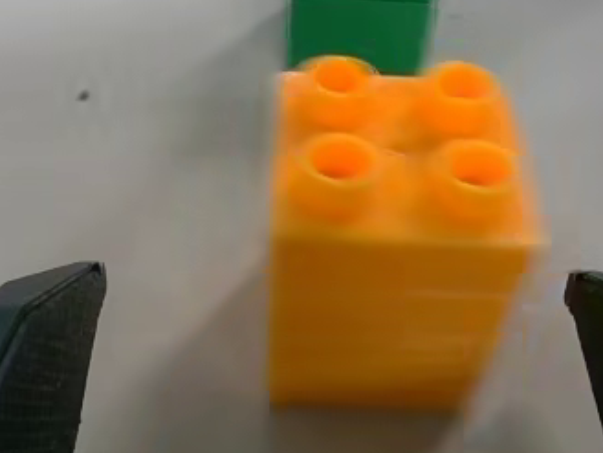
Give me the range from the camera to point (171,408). Approx. 0.105 m
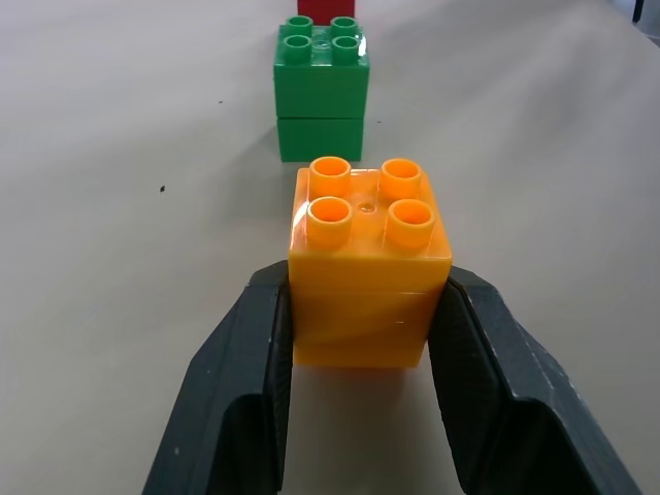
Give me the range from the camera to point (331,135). Approx. 0.157 m
